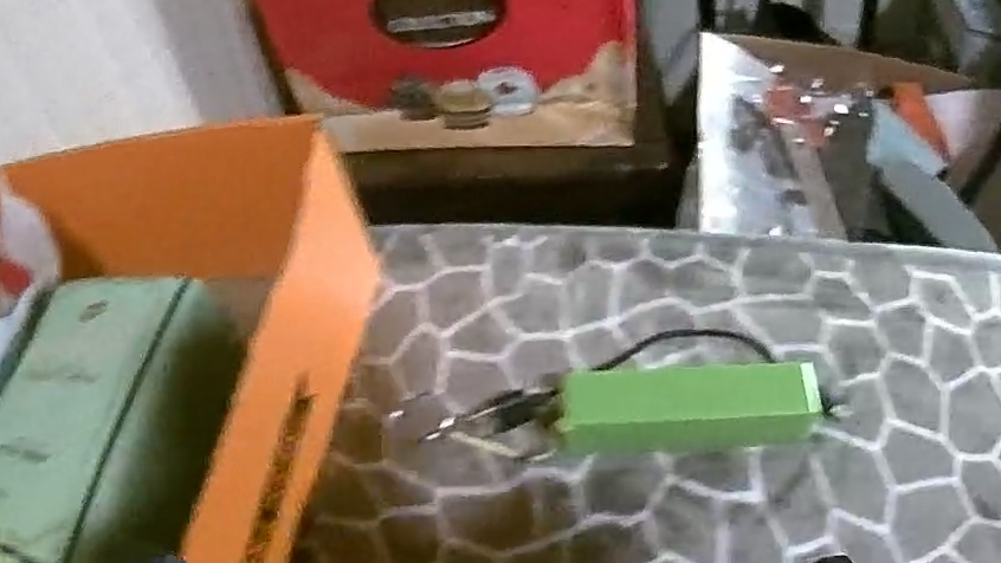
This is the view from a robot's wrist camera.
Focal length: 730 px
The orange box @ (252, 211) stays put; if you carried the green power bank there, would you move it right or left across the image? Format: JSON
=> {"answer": "left"}
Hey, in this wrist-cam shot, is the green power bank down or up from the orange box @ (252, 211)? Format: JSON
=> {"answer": "down"}
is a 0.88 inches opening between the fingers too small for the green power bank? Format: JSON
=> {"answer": true}
